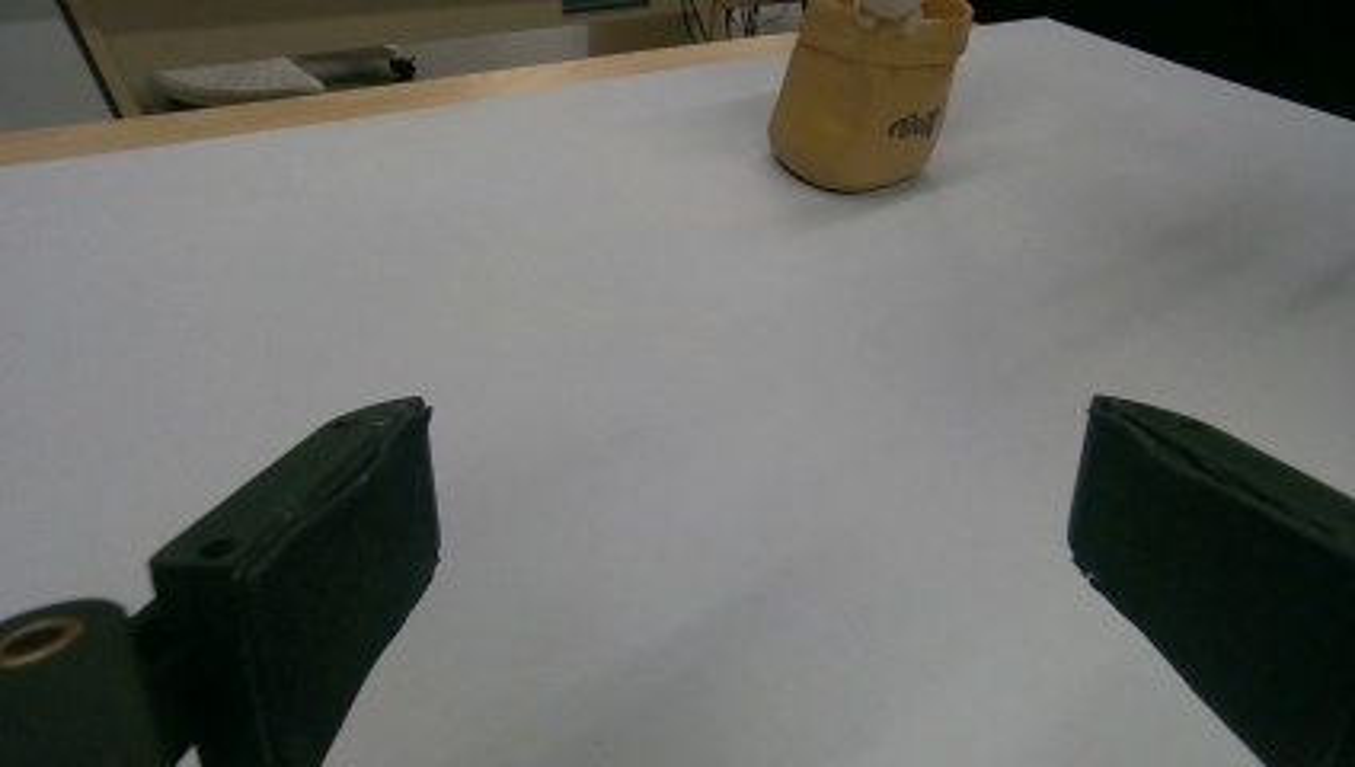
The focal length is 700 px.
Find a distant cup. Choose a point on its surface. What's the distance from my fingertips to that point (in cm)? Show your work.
Where the fingertips would meet: pixel (737, 429), depth ≈ 11.4 cm
Distant cup: pixel (864, 97), depth ≈ 30.3 cm
Forward = object depth - fingertip depth = 30.3 - 11.4 = 18.9 cm
Right of the fingertips ≈ 7.2 cm
Down from the fingertips ≈ -13.3 cm
Straight-line distance = √(forward² + right² + down²) = √(18.9² + 7.2² + (-13.3)²) = 24.2 cm
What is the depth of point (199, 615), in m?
0.06
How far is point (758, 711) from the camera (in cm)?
15.0
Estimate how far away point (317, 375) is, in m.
0.22
